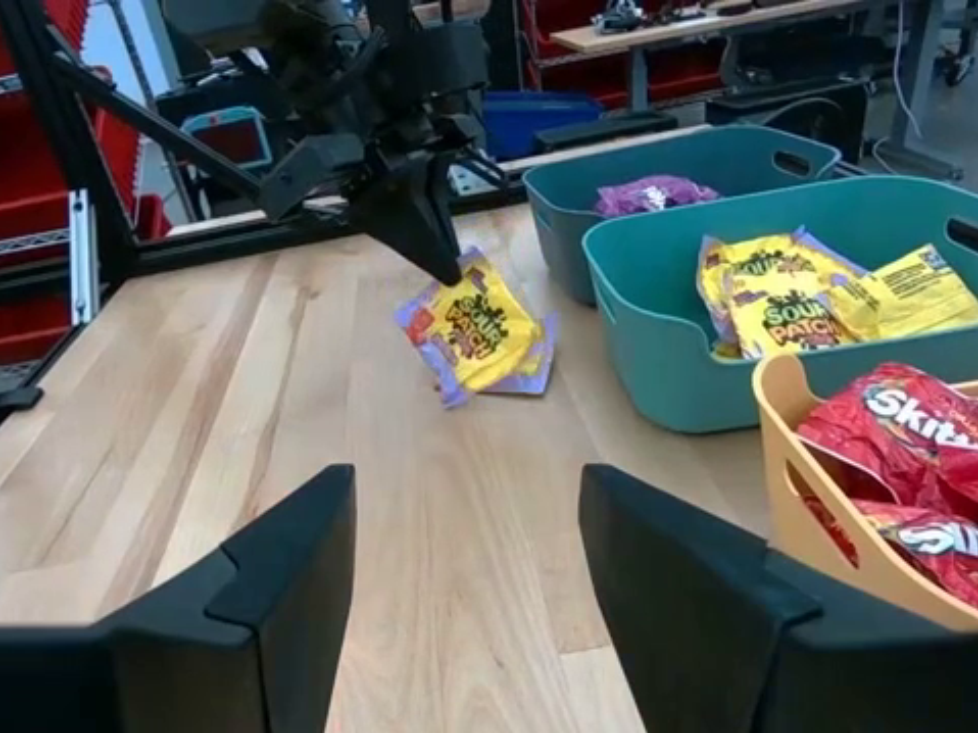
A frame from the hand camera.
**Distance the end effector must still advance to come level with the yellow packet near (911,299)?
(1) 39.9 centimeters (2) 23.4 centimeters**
2

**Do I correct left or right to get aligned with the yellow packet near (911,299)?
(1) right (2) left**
1

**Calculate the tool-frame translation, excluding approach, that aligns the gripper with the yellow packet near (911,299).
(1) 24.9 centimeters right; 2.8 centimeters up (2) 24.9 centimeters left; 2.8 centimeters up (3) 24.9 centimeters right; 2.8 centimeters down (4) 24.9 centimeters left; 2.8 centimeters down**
3

